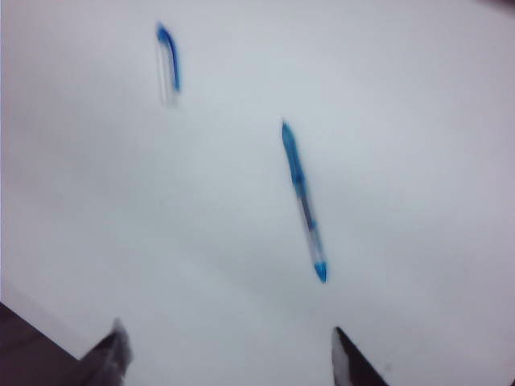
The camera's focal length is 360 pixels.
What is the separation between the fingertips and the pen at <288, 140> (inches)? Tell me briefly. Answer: Around 9.1 in to the pen at <288, 140>.
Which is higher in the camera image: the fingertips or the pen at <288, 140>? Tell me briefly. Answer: In the camera image, the pen at <288, 140> appears higher than the fingertips.
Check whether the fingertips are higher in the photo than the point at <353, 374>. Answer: Yes.
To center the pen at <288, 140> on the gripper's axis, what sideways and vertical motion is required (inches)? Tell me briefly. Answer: It's 1.0 in right and 1.7 in down.
